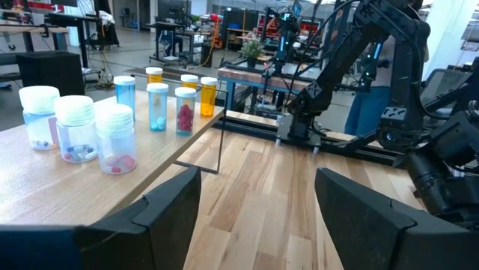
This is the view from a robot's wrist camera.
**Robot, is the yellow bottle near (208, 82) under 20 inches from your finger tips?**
Yes

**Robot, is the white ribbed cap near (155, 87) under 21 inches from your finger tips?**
Yes

